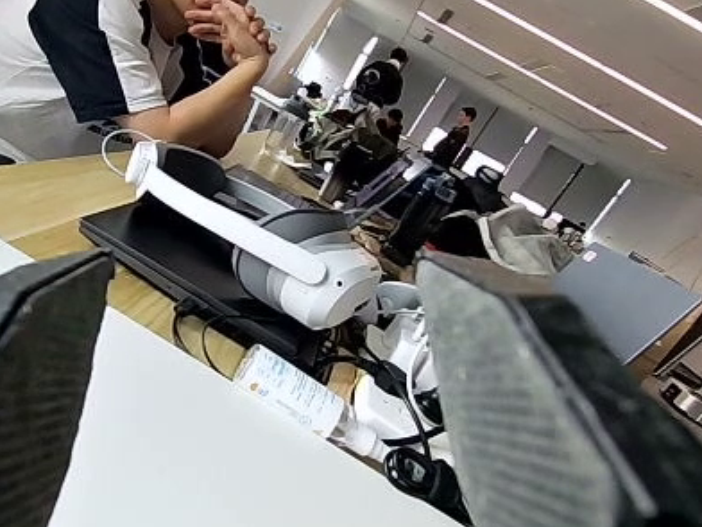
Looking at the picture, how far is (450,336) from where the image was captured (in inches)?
3.41

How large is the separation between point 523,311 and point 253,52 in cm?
93.3

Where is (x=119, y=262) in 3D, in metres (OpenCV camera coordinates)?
(-0.220, -0.001, 0.488)

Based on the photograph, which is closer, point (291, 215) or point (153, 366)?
point (153, 366)

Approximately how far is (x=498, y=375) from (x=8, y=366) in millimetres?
60

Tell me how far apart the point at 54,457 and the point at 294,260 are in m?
0.42

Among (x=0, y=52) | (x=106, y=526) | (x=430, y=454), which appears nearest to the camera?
(x=106, y=526)

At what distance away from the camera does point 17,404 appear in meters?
0.06

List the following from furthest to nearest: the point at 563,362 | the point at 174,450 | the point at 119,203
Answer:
the point at 119,203 → the point at 174,450 → the point at 563,362

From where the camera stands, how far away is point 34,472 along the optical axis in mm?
67

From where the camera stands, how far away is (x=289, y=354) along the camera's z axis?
0.49 meters

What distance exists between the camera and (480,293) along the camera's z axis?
0.08 m

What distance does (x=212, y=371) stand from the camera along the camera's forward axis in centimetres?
41.3

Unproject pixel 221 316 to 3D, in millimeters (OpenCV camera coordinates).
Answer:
(-118, 48, 480)

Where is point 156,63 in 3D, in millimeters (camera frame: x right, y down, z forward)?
(-344, -356, 918)

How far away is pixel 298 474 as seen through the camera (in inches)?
14.55

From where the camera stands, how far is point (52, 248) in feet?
1.48

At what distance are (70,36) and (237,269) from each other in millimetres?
560

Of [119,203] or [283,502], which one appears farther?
[119,203]

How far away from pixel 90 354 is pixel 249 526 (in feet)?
0.84

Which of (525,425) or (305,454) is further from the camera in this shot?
(305,454)

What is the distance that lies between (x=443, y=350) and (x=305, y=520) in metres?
0.29

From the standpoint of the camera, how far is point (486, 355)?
76 millimetres
